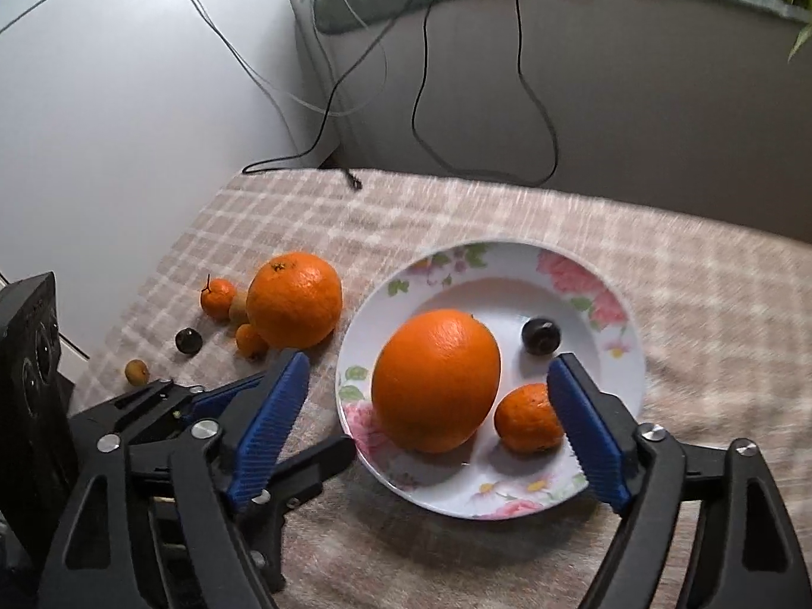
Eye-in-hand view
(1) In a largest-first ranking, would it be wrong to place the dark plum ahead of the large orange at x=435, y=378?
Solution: Yes
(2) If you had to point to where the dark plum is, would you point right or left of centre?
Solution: Right
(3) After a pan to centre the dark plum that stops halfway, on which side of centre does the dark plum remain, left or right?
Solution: Right
